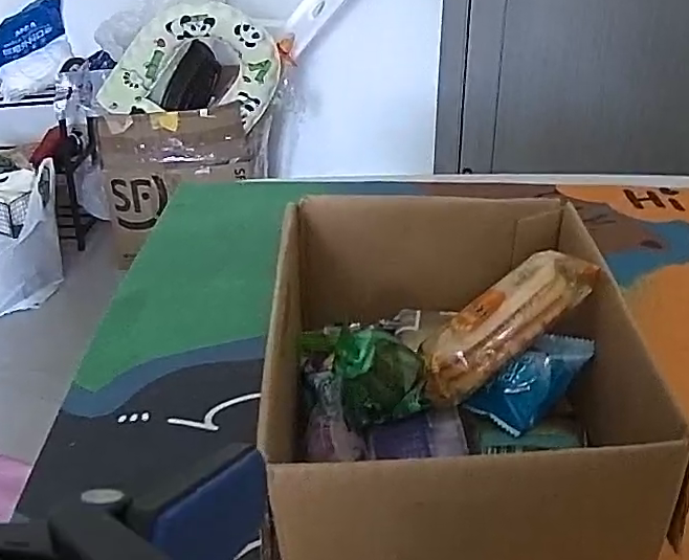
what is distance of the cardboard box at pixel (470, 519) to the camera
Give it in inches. About 10.2 in.
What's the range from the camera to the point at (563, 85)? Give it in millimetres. About 2011 mm.
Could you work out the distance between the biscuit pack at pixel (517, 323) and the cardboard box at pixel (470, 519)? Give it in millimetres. About 114 mm.
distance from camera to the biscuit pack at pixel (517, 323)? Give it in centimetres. About 34.5 cm.
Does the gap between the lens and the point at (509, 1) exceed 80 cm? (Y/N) Y.
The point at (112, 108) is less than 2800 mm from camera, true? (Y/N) Y.
